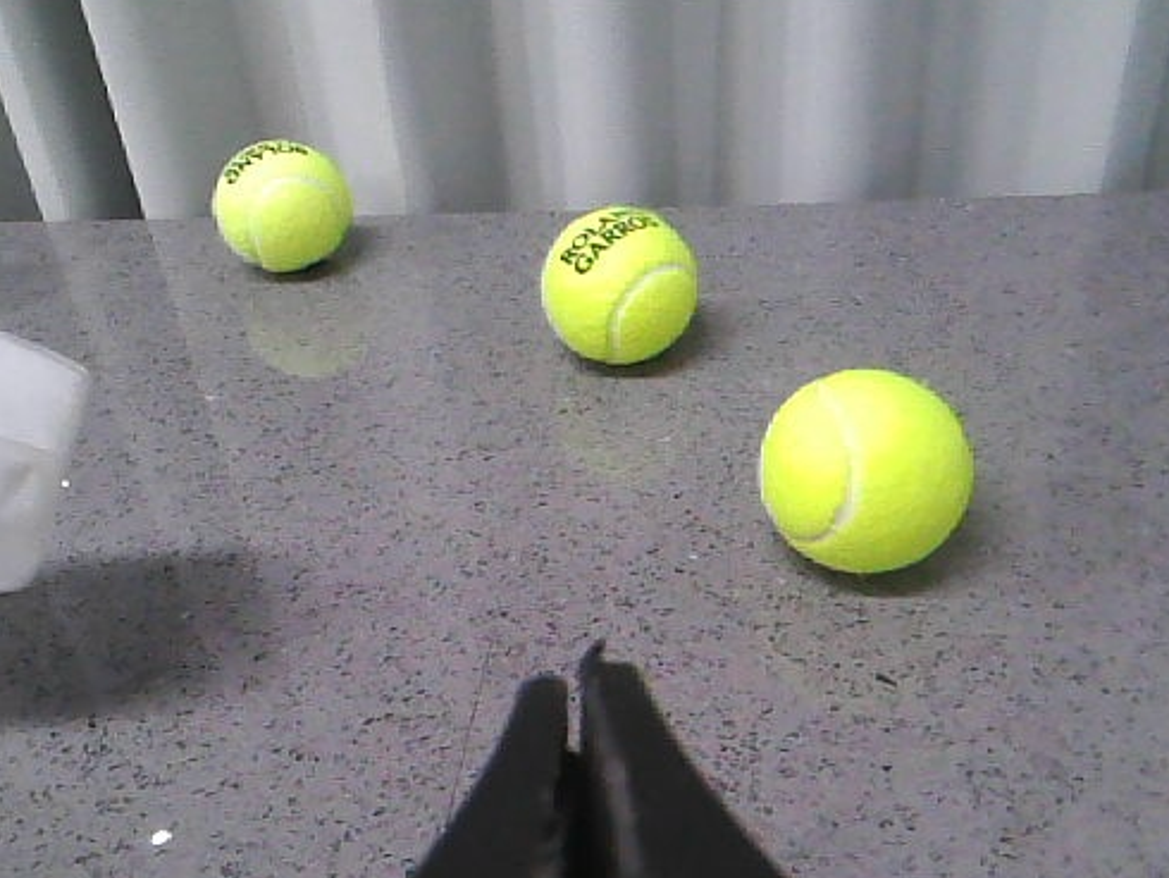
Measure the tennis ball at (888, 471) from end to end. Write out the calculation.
Physical span ≈ 6.6 cm
Edges: (759, 471), (972, 471)
Apparent span = 972 − 759 = 213 px
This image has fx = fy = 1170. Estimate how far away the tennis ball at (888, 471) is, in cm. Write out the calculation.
Depth = focal length × physical span / apparent span = 1170 × 6.6 / 213 = 36.3 cm
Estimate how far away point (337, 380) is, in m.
0.53
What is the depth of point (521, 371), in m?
0.52
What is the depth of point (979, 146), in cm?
64.2
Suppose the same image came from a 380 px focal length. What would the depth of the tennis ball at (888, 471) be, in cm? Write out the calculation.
Depth = focal length × physical span / apparent span = 380 × 6.6 / 213 = 11.8 cm
